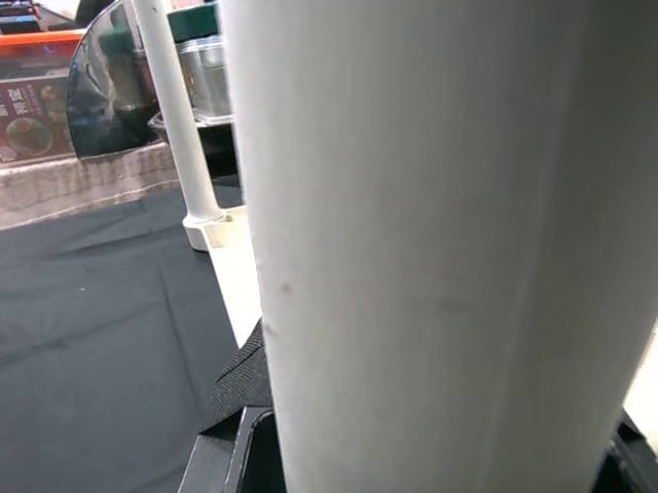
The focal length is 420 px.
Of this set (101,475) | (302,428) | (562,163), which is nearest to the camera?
(562,163)

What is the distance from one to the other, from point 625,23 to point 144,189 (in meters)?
1.16

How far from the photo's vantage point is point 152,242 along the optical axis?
54.8 cm

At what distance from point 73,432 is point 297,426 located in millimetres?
311

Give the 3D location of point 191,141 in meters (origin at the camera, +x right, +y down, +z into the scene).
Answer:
(-0.156, -0.115, 0.472)

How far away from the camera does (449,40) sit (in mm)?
37

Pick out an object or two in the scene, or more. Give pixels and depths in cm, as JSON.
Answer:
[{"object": "leg", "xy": [432, 236], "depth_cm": 4.4}]

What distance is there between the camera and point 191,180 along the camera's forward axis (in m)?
0.49

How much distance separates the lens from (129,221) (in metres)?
0.61

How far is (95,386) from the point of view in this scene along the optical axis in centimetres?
33.1

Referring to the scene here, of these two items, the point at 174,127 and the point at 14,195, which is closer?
the point at 174,127

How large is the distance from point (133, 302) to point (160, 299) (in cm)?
2.9

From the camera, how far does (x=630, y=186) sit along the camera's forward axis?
0.04 meters

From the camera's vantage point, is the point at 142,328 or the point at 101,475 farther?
the point at 142,328

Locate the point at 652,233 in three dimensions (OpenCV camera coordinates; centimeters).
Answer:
(3.5, -0.1, 4.4)

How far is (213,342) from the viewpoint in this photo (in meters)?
0.37

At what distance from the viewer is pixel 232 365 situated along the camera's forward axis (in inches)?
3.11

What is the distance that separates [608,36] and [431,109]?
0.051ft
